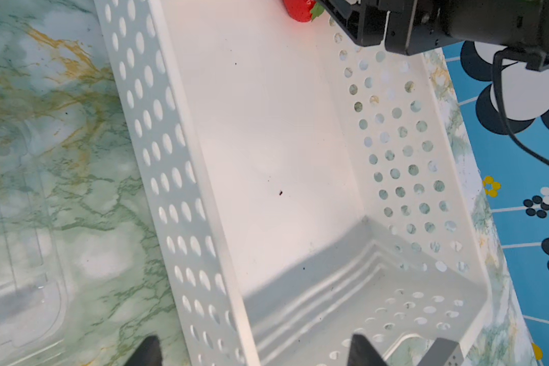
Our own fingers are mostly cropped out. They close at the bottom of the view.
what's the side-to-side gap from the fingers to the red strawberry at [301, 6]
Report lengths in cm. Close to 4.5 cm to the right.
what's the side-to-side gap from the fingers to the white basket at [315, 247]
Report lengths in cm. Close to 5.3 cm to the right.
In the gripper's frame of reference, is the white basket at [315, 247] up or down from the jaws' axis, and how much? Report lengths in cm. You'd move 9.0 cm down.
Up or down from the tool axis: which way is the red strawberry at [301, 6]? Shift up.
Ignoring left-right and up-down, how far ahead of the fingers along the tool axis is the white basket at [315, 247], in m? Looks like 0.149 m.
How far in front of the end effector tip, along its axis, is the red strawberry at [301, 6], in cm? About 24.8 cm, forward only.
